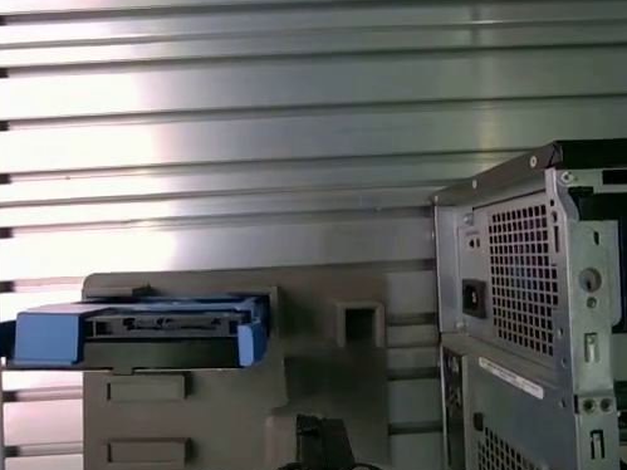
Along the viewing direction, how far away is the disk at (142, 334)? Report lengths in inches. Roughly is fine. Looks like 8 in.
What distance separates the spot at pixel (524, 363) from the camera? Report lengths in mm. Roughly 253 mm from the viewpoint.
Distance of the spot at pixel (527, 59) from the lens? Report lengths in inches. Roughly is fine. The camera is 15 in from the spot at pixel (527, 59).
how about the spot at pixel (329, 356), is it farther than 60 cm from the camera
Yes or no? no
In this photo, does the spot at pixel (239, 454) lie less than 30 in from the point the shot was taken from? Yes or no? yes
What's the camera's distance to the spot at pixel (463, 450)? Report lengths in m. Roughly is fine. Its depth is about 0.32 m.
